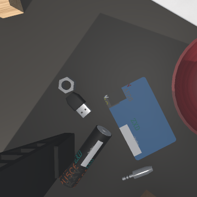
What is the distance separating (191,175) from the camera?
0.23 meters

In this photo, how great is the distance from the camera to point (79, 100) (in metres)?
0.23

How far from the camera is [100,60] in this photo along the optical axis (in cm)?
23.4

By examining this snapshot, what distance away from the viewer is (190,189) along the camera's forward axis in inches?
8.96

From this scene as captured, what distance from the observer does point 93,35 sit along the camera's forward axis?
0.23 meters

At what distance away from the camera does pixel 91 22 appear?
23.2 centimetres

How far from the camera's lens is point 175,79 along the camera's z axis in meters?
0.19
